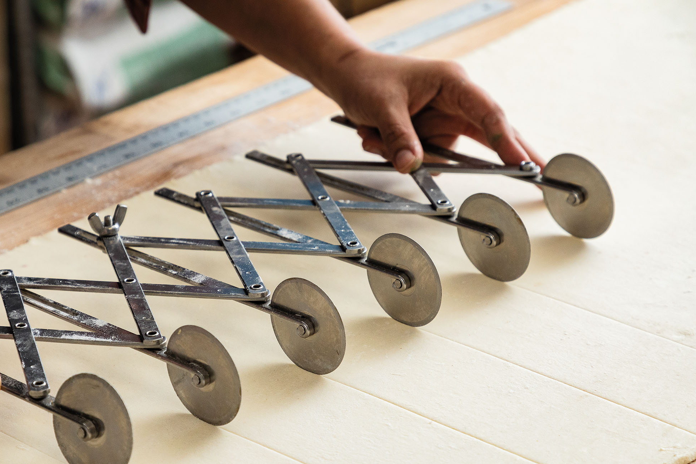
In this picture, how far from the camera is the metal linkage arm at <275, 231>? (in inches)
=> Approximately 30.5 inches.
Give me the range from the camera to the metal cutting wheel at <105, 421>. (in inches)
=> Approximately 24.3 inches.
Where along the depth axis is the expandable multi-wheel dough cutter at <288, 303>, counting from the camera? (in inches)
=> Approximately 27.3 inches.
